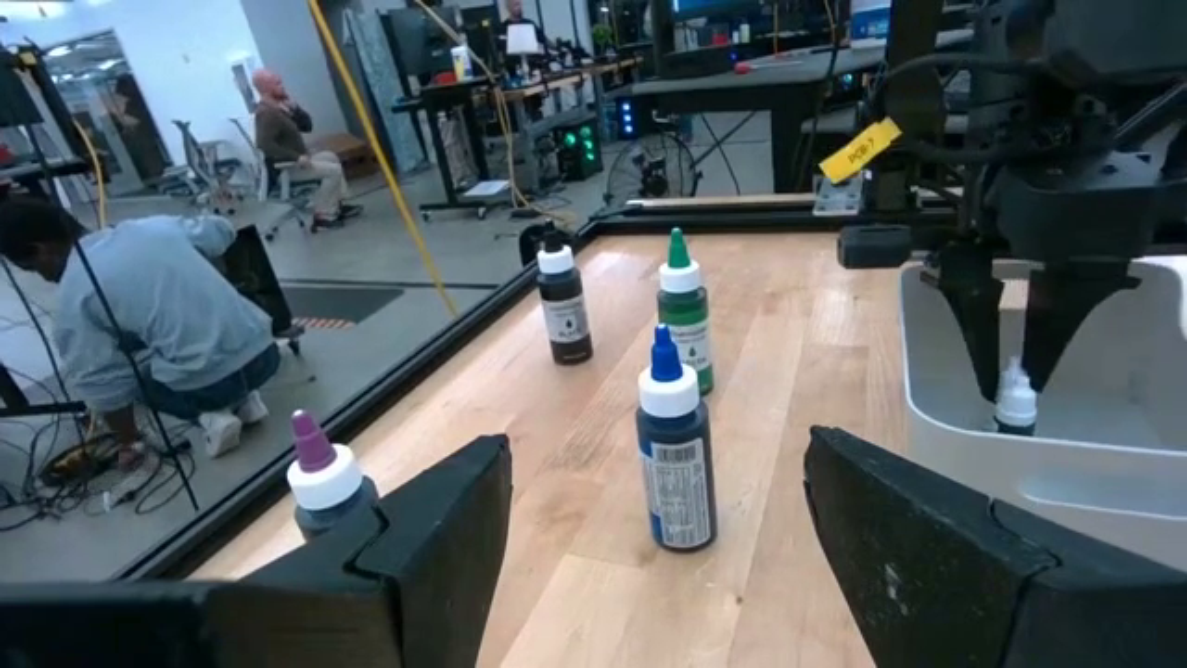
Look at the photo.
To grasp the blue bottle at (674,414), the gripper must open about 3.2 centimetres.
